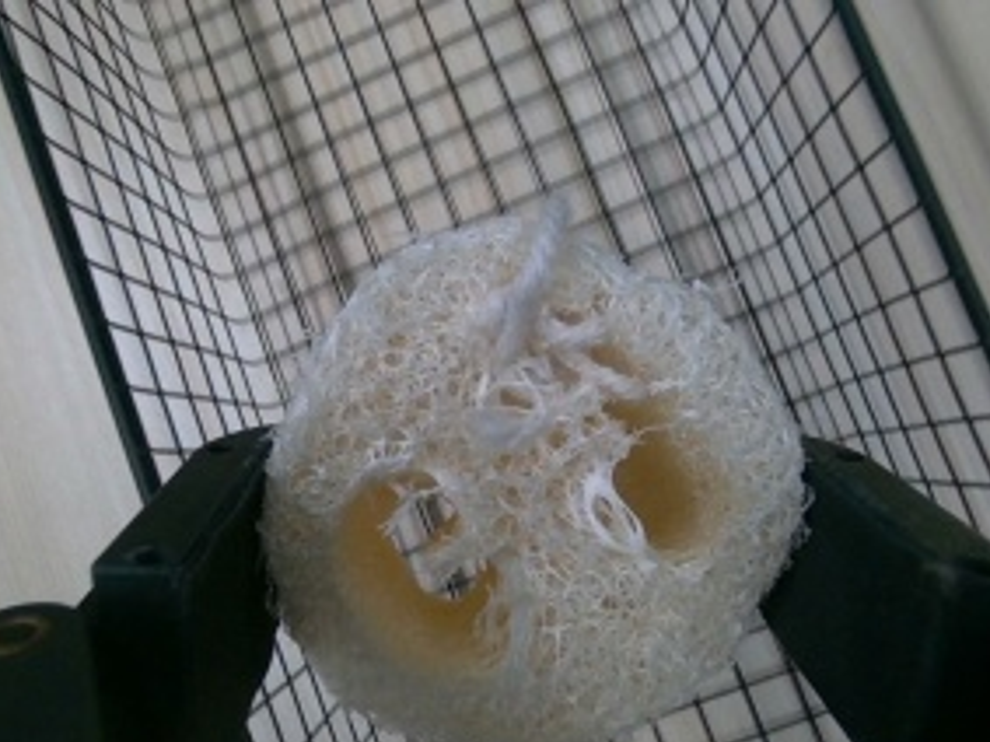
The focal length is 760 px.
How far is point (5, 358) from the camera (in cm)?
23.1
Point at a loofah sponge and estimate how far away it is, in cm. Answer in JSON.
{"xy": [533, 516], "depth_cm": 7.2}
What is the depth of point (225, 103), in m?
0.23
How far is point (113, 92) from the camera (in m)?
0.23
